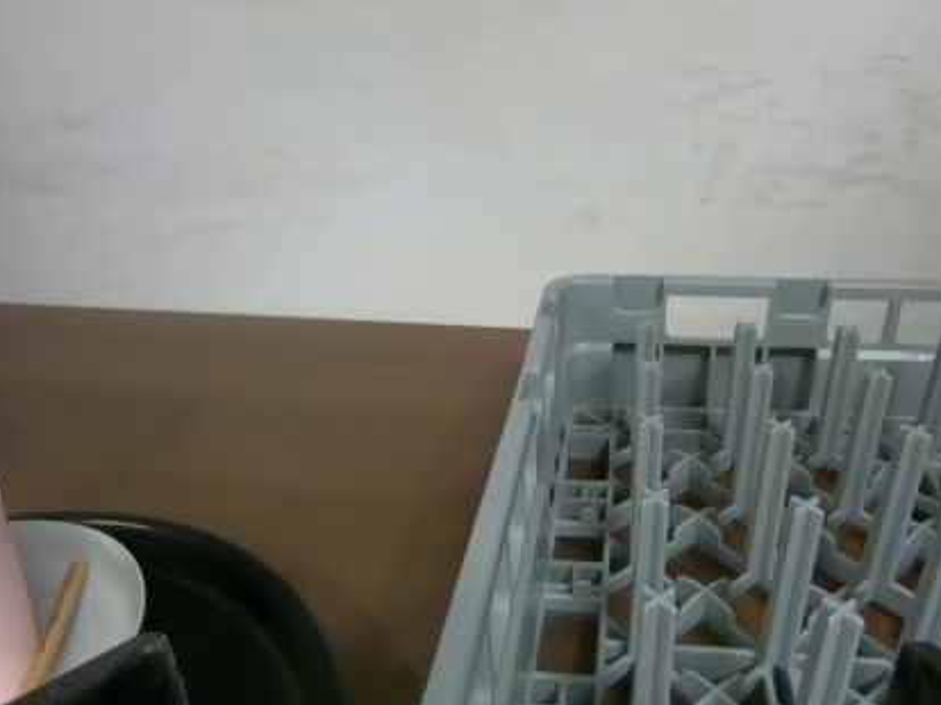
Relative to the gripper, the plate @ column 53, row 542 is on the left.
to get centred horizontally in the frame, the chopstick @ column 69, row 587 needs to go right.
